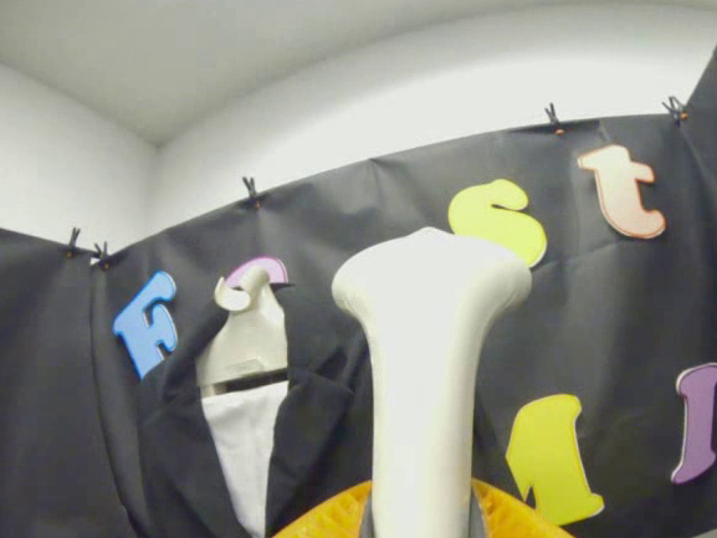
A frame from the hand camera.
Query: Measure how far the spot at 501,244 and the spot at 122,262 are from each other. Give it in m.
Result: About 1.126 m apart.
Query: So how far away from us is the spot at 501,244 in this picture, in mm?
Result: Looks like 815 mm.
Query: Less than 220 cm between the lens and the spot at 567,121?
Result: yes
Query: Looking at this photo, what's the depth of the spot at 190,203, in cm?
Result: Depth: 170.0 cm.
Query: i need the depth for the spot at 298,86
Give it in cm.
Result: It's about 171.1 cm away.
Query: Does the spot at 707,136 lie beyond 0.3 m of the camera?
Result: yes
